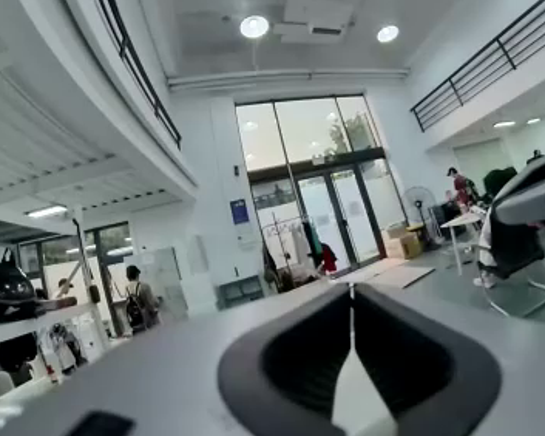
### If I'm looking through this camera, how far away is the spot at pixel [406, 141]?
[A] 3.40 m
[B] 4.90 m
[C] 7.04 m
[B]

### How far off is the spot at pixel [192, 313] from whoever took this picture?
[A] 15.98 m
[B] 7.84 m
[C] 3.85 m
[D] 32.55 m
[C]

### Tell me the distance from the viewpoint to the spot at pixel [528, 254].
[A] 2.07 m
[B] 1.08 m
[B]

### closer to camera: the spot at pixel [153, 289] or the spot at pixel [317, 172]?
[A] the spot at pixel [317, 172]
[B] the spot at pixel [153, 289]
[B]

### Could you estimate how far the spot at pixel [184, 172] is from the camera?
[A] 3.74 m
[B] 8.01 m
[A]

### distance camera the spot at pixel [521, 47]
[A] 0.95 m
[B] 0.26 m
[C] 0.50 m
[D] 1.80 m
[D]

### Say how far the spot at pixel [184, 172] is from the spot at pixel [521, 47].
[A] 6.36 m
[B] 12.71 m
[A]

